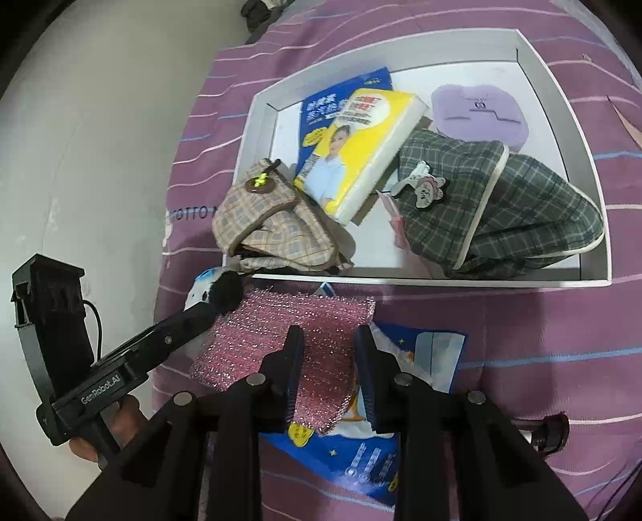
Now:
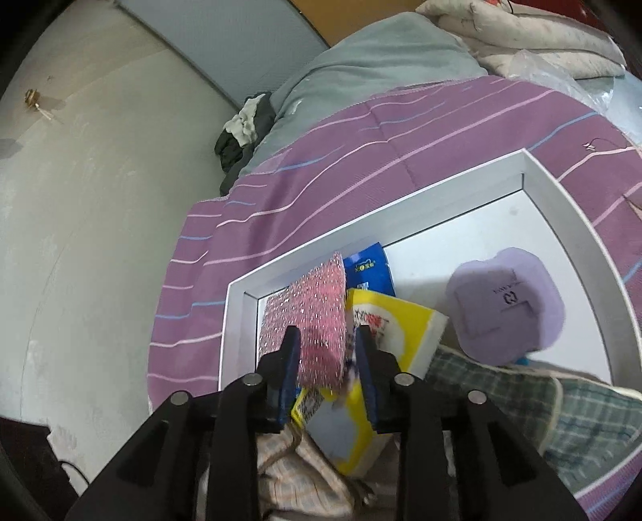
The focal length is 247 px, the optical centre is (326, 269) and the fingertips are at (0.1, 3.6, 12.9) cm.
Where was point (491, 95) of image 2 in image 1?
out of view
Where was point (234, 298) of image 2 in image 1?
[258, 106]
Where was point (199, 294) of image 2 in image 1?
[225, 110]
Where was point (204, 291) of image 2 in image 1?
[230, 107]
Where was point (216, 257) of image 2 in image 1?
[244, 80]
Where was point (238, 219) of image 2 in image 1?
[268, 52]
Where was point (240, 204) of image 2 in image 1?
[270, 44]
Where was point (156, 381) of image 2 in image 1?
[176, 191]
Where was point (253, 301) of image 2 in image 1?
[274, 112]
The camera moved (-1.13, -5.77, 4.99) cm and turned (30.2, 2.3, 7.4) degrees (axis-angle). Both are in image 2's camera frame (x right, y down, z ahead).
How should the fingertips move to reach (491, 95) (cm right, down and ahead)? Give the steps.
Match in image 1: out of view, so can't triangulate
Estimated depth: about 15.0 cm
Right of the camera: about 15.6 cm
Down from the camera: about -16.4 cm
Offset = (right, down, depth) - fingertips = (15.6, -16.4, 15.0) - (0.1, 3.6, 12.9) = (15.5, -20.0, 2.1) cm
Would the fingertips close on that exact spot? no
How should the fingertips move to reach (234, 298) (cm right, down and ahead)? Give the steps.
Match in image 1: (258, 106)
Lens distortion: too large to triangulate
Estimated depth: about 21.0 cm
Right of the camera: about -8.3 cm
Down from the camera: about 2.6 cm
Offset = (right, down, depth) - fingertips = (-8.3, 2.6, 21.0) - (0.1, 3.6, 12.9) = (-8.4, -1.0, 8.1) cm
Would the fingertips close on that exact spot? no
